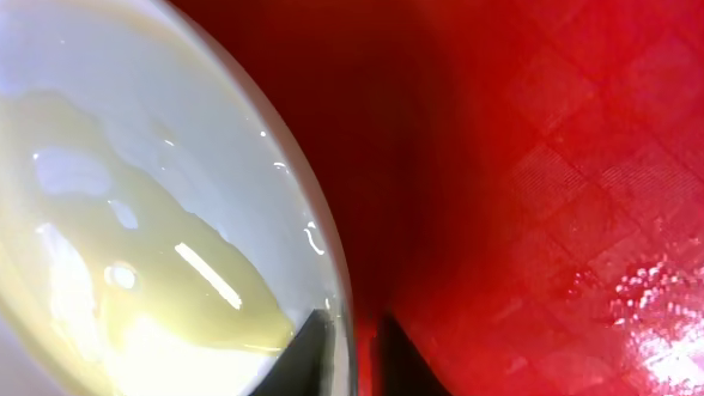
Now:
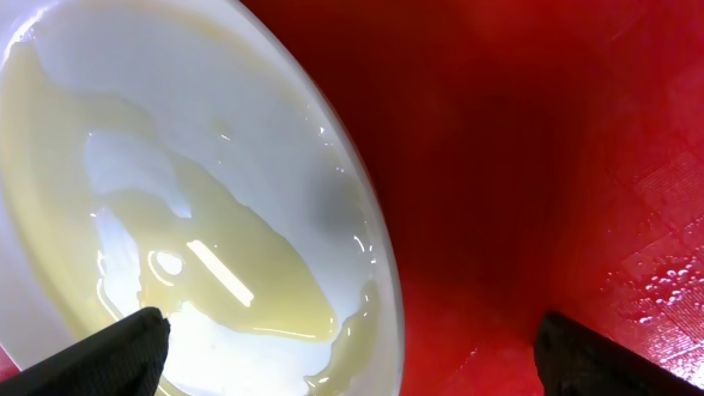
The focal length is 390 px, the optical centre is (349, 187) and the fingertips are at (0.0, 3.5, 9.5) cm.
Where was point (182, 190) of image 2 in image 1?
[128, 199]
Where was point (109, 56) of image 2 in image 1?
[41, 55]
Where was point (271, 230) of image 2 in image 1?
[221, 239]
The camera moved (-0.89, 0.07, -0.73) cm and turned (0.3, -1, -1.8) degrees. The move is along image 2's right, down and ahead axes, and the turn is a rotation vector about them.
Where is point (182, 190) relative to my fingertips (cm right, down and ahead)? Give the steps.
Same point in image 1: (128, 199)
Lens distortion: small
Without the rotation = (128, 199) rotated by (-0.3, 1, 1.8) degrees = (137, 194)
Parallax in x = 137 - 182 = -45 px
Pixels from centre = 137 - 349 = -212 px
Depth = (focal length × move right - pixels from centre × move ahead) / parallax = (390 × (-0.89) - (-212) × (-0.73)) / (-45) = (-347.1 - 154.76) / (-45) = -501.86 / (-45) = 11.2 cm
Right of the camera = (x - centre x) × depth / focal length = (182 - 349) × 11.2 / 390 = -4.8 cm
Down from the camera = (y - centre y) × depth / focal length = (190 - 187) × 11.2 / 390 = 0.1 cm
From the fingertips = (right, down, depth) - fingertips = (-4.8, 0.1, 11.2) - (0.0, 3.5, 9.5) = (-4.8, -3.4, 1.7) cm
Would closing now pinch that exact spot? no
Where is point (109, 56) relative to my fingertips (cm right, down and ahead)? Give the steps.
Same point in image 1: (41, 55)
Lens distortion: small
Without the rotation = (41, 55) rotated by (-0.3, 1, 1.8) degrees = (57, 50)
Parallax in x = 57 - 109 = -52 px
Pixels from centre = 57 - 349 = -292 px
Depth = (focal length × move right - pixels from centre × move ahead) / parallax = (390 × (-0.89) - (-292) × (-0.73)) / (-52) = (-347.1 - 213.16) / (-52) = -560.26 / (-52) = 10.8 cm
Right of the camera = (x - centre x) × depth / focal length = (109 - 349) × 10.8 / 390 = -6.6 cm
Down from the camera = (y - centre y) × depth / focal length = (56 - 187) × 10.8 / 390 = -3.6 cm
From the fingertips = (right, down, depth) - fingertips = (-6.6, -3.6, 10.8) - (0.0, 3.5, 9.5) = (-6.6, -7.1, 1.3) cm
Would closing now pinch that exact spot? no
